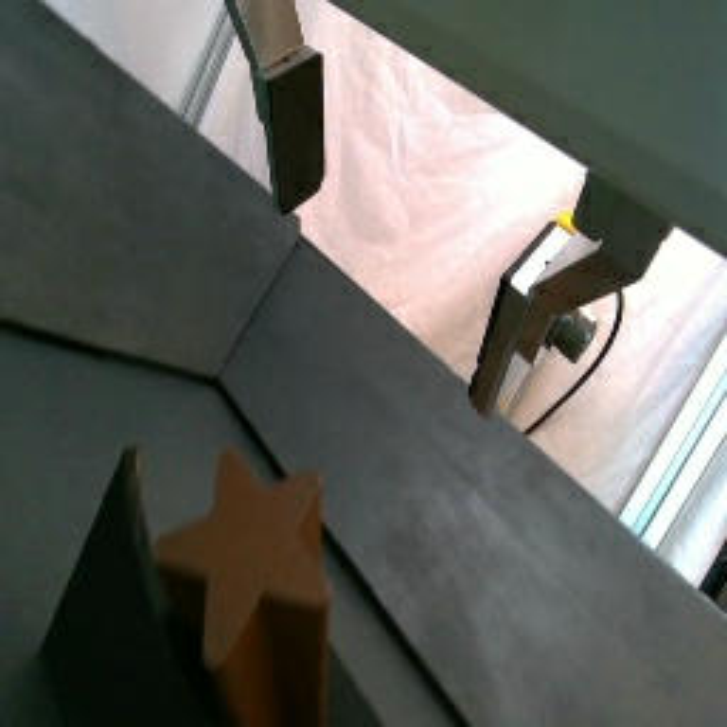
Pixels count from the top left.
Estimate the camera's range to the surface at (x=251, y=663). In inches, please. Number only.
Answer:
5.1
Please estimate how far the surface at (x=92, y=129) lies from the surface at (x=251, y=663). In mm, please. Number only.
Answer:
385
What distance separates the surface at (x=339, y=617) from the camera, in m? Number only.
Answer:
0.317
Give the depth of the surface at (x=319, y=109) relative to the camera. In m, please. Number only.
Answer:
0.142
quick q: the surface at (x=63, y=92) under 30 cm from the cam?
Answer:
No
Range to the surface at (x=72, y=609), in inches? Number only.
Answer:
6.7
